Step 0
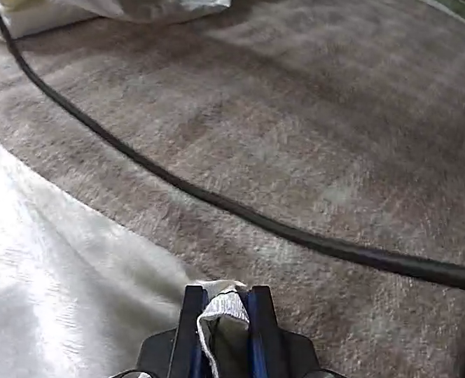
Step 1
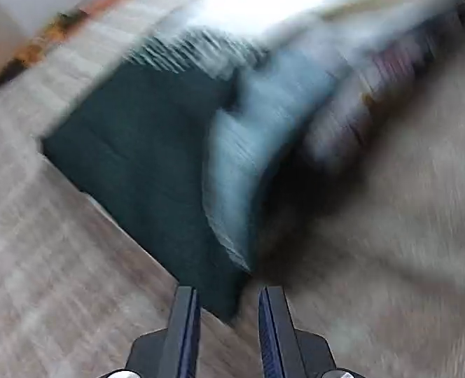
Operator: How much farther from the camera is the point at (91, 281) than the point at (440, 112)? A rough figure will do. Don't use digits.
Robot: four centimetres
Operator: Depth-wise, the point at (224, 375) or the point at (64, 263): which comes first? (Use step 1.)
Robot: the point at (224, 375)
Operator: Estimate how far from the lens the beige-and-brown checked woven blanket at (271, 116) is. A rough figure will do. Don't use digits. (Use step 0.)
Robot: twenty-two centimetres
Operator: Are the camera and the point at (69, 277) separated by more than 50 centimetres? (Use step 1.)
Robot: no
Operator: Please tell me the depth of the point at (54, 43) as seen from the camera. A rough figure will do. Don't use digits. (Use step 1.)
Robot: fifty-two centimetres
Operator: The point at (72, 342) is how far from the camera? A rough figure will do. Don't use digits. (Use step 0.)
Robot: eleven centimetres
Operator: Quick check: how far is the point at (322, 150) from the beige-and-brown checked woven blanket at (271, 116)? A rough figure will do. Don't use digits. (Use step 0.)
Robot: three centimetres
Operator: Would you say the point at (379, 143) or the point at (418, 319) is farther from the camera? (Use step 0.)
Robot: the point at (379, 143)
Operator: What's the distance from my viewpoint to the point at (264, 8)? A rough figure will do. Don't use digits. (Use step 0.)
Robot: thirty-four centimetres
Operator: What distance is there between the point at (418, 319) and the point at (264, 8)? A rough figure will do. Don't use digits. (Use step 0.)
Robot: twenty-eight centimetres
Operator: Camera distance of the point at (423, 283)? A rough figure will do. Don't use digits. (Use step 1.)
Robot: seventeen centimetres
